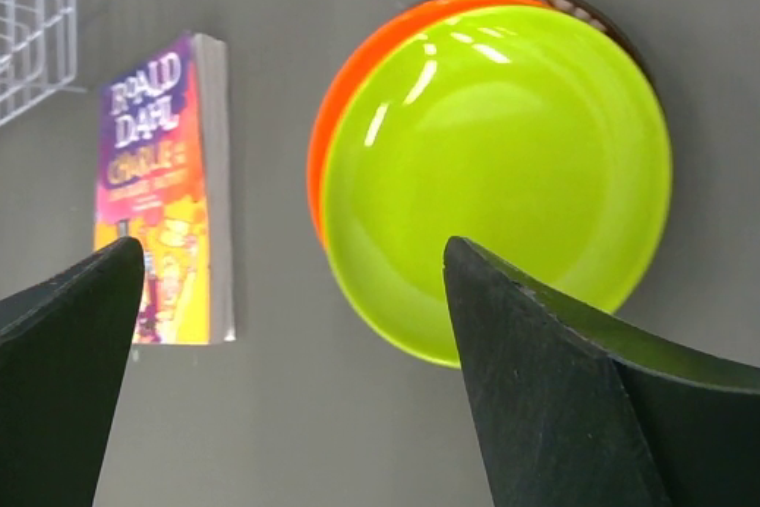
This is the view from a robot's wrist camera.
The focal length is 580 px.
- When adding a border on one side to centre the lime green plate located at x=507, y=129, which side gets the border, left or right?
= right
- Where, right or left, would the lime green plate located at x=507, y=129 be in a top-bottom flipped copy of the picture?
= right
